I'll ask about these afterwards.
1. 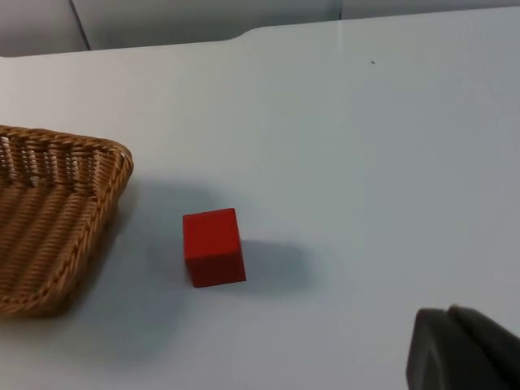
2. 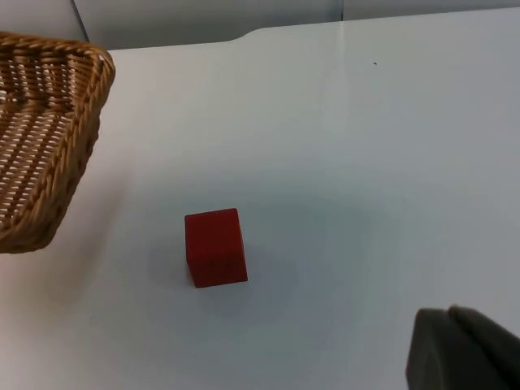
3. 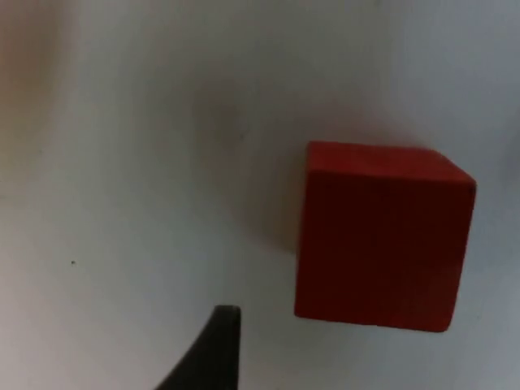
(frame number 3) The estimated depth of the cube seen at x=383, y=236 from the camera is 6.0 in.
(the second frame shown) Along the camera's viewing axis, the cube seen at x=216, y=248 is 16.6 in out.
